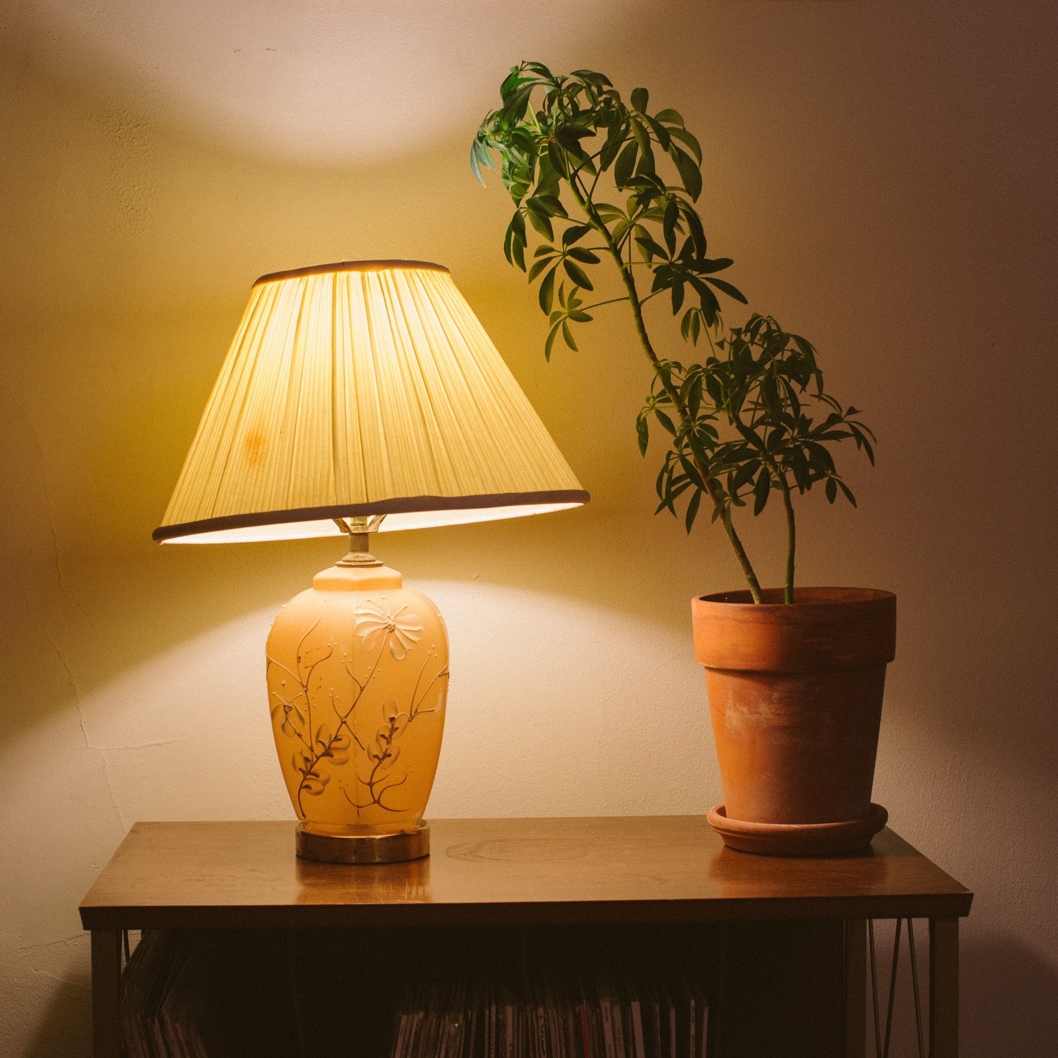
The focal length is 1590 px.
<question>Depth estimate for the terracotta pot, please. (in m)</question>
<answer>Estimated at 1.52 meters.</answer>
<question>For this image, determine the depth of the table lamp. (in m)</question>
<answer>It's roughly 1.42 meters from the lens.</answer>
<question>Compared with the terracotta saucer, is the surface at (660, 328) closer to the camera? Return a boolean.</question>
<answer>False</answer>
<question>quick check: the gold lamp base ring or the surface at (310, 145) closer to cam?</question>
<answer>The gold lamp base ring sits closer.</answer>
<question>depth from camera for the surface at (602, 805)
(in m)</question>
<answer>Its depth is about 1.80 meters.</answer>
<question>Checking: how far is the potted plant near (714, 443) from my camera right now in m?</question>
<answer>The potted plant near (714, 443) sits about 1.56 meters away.</answer>
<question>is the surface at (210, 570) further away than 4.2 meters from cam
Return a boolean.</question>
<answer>False</answer>
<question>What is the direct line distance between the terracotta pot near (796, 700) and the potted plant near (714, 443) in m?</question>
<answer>~0.26 meters</answer>
